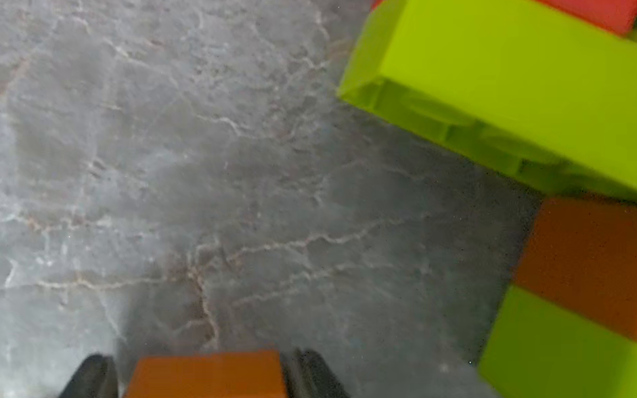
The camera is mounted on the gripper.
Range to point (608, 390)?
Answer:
approx. 0.086 meters
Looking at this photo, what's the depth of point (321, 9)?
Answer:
approx. 0.102 meters
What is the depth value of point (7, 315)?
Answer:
approx. 0.096 meters
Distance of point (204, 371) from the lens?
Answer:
approx. 0.096 meters
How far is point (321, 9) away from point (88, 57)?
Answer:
approx. 0.055 meters
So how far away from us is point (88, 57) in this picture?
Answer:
approx. 0.093 meters
